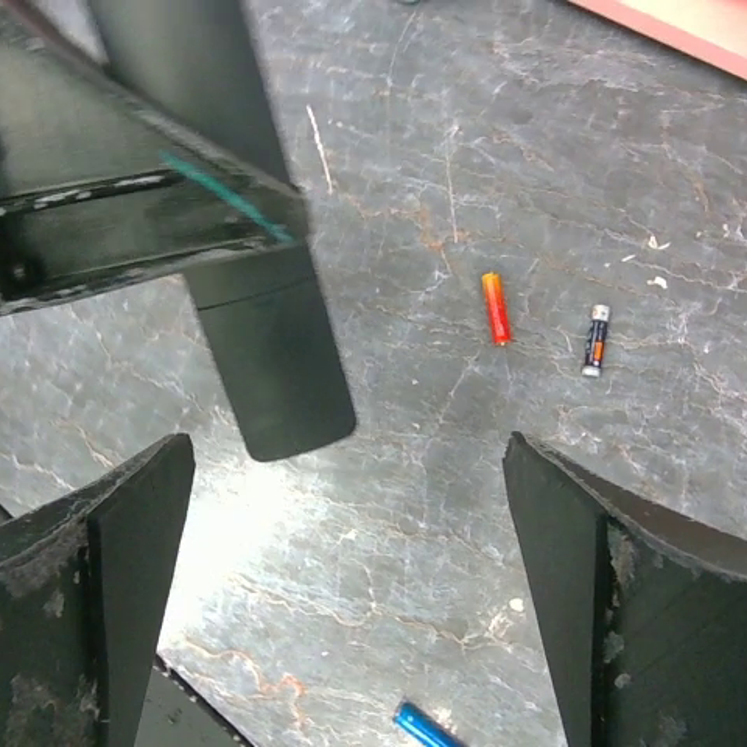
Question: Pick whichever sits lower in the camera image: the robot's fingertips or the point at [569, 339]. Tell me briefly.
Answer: In the camera image, the robot's fingertips appear lower than the point at [569, 339].

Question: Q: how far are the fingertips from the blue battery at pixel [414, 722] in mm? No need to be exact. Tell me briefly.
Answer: About 240 millimeters.

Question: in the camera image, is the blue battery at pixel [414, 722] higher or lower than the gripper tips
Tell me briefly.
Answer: In the camera image, the blue battery at pixel [414, 722] appears lower than the gripper tips.

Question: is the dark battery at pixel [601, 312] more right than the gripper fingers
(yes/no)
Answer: yes

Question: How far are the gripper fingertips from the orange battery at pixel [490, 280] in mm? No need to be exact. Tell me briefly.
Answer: Roughly 239 millimeters.

